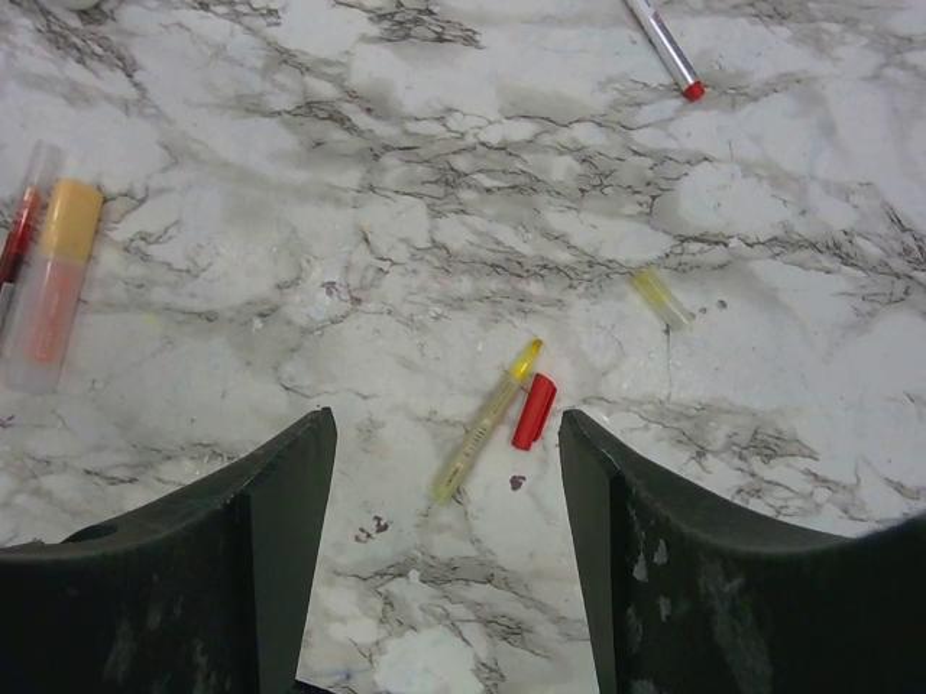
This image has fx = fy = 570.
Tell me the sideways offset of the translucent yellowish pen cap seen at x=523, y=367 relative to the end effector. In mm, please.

Best guess: 37 mm to the right.

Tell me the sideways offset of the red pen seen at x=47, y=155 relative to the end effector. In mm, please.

Best guess: 235 mm to the left.

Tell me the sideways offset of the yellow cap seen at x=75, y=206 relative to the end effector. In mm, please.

Best guess: 209 mm to the left.

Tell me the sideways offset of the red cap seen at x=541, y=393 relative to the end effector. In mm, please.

Best guess: 47 mm to the right.

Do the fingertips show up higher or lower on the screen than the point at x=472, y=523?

In the camera image, the fingertips appear higher than the point at x=472, y=523.

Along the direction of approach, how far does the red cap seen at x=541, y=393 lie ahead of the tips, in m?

That'd be 0.101 m.

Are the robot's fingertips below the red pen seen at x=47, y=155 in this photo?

Yes.

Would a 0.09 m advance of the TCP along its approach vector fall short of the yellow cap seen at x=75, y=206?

yes

